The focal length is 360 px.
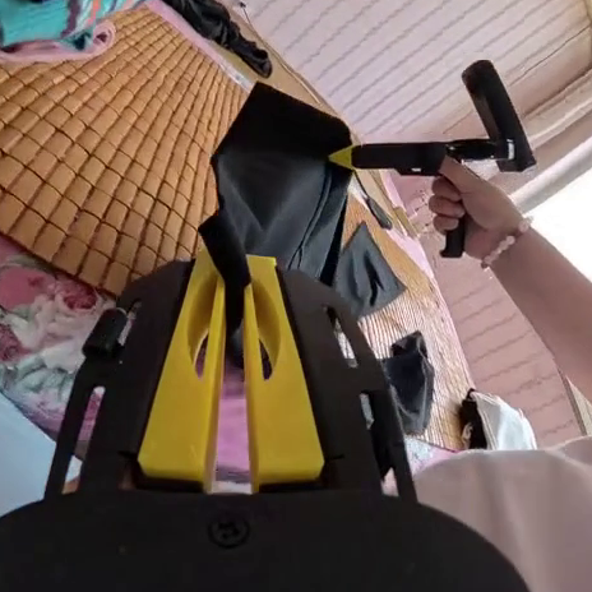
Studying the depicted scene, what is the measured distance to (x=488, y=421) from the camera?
3.284 feet

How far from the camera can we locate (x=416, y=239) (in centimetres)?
196.9

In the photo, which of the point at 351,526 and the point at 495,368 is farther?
the point at 495,368

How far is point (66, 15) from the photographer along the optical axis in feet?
0.954

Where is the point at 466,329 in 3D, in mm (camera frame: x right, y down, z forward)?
(1112, 240, 2232)

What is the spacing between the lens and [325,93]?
2204 mm

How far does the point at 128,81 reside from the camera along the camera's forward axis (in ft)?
1.732

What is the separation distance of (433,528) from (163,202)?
494mm

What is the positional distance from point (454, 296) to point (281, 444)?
2555 millimetres

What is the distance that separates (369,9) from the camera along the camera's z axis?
1.751m

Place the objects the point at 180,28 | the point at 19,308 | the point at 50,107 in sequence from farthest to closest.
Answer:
the point at 180,28, the point at 50,107, the point at 19,308

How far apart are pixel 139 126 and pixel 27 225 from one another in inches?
11.76

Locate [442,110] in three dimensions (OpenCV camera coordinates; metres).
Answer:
(1.136, -1.334, 2.351)

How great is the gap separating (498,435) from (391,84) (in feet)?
7.269

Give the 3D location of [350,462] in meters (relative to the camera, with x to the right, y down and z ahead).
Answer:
(0.011, 0.033, 0.068)

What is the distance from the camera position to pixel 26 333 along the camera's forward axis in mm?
260

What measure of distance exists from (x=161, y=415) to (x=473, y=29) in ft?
9.304

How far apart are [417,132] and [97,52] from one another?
253.2cm

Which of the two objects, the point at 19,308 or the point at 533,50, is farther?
the point at 533,50

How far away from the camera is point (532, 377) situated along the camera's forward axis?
178.8cm

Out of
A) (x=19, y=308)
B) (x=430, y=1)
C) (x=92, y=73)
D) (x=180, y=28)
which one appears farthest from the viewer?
(x=430, y=1)

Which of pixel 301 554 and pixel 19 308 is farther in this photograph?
pixel 19 308

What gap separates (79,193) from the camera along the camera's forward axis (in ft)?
1.159
